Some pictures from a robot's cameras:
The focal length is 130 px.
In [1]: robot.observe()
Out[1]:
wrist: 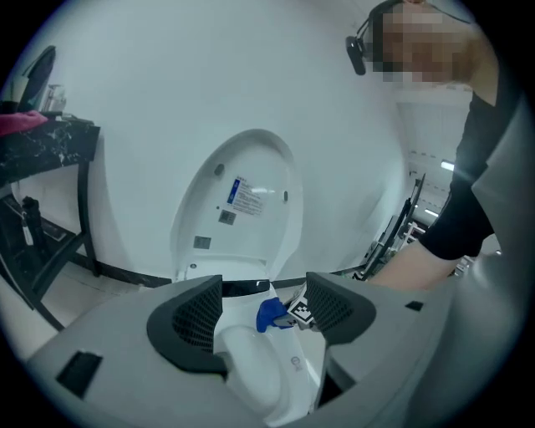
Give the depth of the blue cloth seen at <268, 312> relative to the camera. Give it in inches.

About 14.4 inches

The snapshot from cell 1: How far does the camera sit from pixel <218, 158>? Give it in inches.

About 13.0 inches

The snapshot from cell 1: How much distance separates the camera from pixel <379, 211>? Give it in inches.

About 60.7 inches

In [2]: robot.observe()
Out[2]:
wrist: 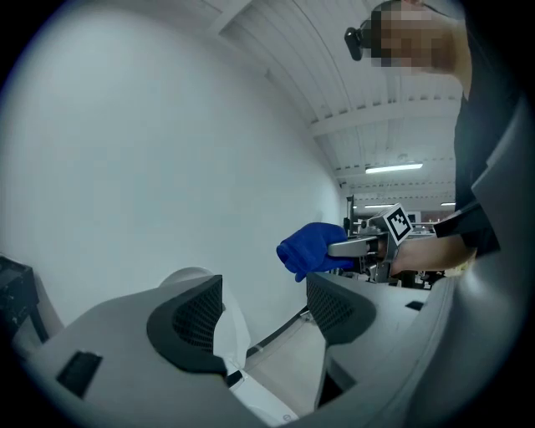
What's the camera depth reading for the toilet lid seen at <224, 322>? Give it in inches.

About 16.7 inches

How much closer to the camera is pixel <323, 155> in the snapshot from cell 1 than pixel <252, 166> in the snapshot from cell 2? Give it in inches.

4.6 inches

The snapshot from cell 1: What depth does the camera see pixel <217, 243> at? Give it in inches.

About 15.6 inches

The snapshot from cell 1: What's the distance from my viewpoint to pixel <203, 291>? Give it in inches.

About 2.4 inches

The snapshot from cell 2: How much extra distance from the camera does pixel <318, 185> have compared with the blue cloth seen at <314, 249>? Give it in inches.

About 59.4 inches

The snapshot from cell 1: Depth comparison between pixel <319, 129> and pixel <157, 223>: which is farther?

Pixel <319, 129>

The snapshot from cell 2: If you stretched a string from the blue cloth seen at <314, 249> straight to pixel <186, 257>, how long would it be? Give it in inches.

About 18.3 inches

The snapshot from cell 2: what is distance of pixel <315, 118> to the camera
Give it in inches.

About 62.0 inches

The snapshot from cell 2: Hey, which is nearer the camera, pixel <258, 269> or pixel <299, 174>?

Pixel <258, 269>

